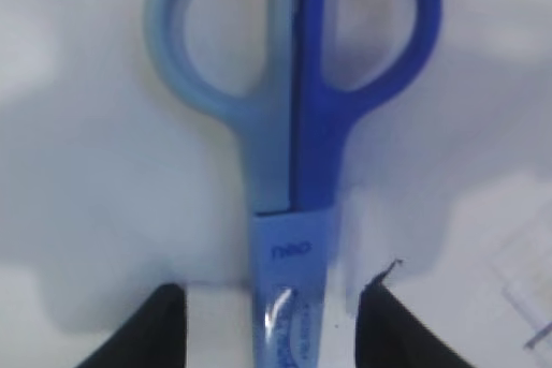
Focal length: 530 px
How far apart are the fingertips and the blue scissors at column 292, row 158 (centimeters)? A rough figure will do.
About 4 cm.

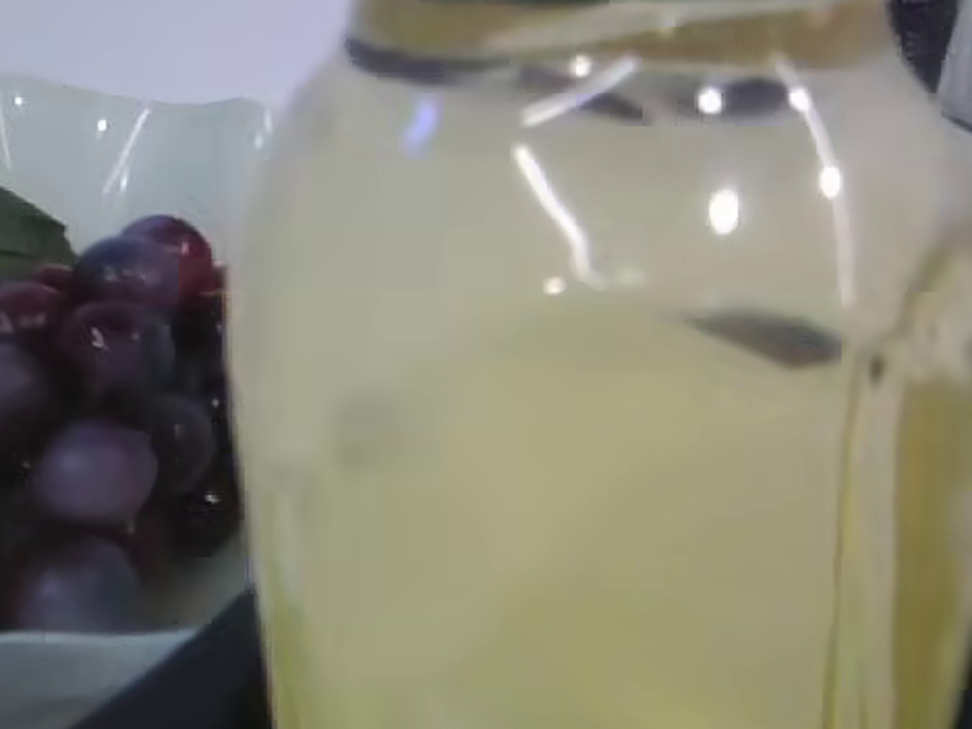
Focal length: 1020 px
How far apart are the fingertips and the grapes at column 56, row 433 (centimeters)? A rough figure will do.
About 10 cm.

